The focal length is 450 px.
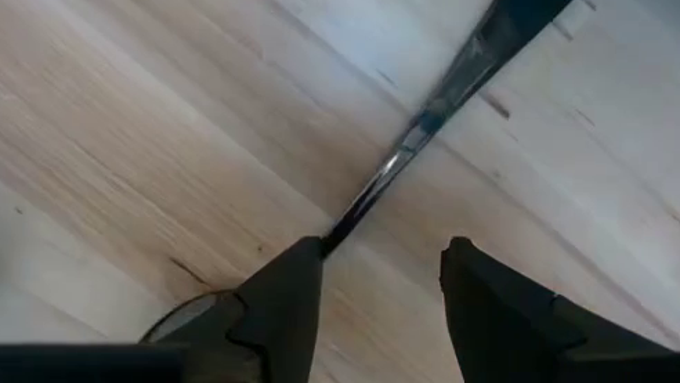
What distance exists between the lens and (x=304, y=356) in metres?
0.09

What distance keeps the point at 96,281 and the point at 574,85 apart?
0.448 ft

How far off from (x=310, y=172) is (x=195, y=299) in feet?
0.15

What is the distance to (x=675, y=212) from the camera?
12.6 cm

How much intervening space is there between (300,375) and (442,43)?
8.7 centimetres

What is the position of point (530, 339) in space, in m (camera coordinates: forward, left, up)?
(0.065, -0.027, -0.021)

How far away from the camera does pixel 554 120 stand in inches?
4.74

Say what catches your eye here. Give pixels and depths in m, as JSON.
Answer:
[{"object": "black spoon", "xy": [451, 75], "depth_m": 0.117}]

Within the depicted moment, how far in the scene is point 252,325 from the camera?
0.07 m

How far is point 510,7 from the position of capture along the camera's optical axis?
11.6 cm

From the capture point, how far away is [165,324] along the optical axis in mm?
117

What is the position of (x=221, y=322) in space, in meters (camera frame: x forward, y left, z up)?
(0.065, 0.017, -0.019)

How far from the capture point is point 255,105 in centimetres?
11.4

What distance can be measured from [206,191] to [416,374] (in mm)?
75

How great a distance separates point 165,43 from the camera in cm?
11.1
